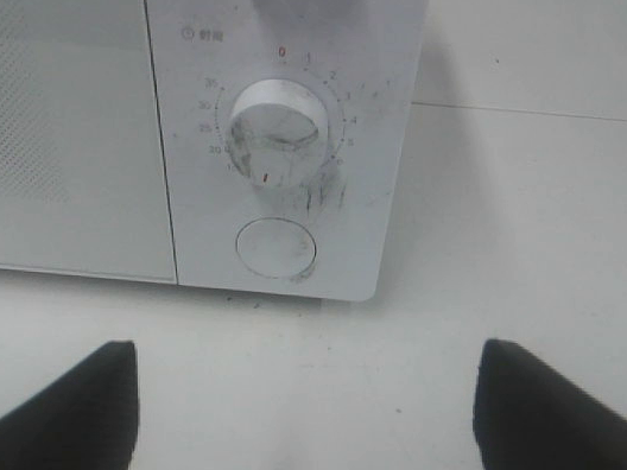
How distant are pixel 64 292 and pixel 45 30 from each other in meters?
0.137

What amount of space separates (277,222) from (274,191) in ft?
0.052

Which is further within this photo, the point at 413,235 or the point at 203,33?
the point at 413,235

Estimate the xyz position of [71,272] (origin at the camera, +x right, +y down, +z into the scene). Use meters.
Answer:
(-0.114, 0.018, 0.280)

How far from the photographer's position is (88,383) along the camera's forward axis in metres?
0.095

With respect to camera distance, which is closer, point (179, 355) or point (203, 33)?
point (203, 33)

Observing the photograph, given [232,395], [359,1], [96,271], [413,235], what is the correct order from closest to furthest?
[359,1], [232,395], [96,271], [413,235]

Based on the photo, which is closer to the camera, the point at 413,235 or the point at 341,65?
the point at 341,65

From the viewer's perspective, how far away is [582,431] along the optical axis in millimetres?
84

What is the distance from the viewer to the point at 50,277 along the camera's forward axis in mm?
302

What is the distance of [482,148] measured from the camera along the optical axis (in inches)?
17.25

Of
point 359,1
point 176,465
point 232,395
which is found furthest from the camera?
point 232,395

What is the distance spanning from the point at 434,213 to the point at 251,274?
0.147 m

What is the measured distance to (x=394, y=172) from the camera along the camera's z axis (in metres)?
0.233

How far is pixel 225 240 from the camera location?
26.0 cm

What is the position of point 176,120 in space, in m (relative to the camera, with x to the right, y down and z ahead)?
(-0.052, -0.043, 0.224)

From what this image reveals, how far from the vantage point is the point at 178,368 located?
0.264 metres

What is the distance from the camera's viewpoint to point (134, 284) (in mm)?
303

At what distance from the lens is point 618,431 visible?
0.085m

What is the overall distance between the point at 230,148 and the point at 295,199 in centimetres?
4.3

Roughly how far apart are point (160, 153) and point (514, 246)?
0.709 feet

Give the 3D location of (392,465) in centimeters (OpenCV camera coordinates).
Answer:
(3.1, 9.0, 23.4)

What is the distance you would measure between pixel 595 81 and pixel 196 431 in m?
0.480
